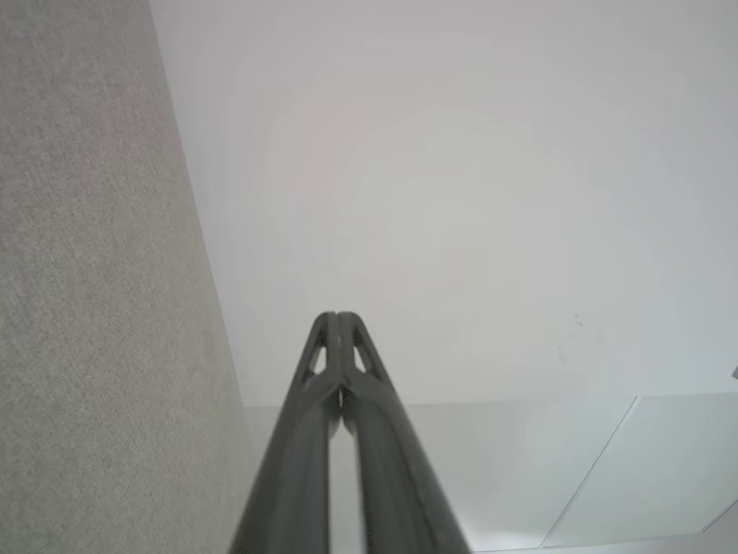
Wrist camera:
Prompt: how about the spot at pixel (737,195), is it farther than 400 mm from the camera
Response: Yes

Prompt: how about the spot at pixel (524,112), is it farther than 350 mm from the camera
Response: Yes

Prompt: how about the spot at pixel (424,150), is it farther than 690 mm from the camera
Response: No

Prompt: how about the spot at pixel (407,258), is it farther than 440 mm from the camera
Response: Yes

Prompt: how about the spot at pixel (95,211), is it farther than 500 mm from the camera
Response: No

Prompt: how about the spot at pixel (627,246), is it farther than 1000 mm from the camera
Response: No

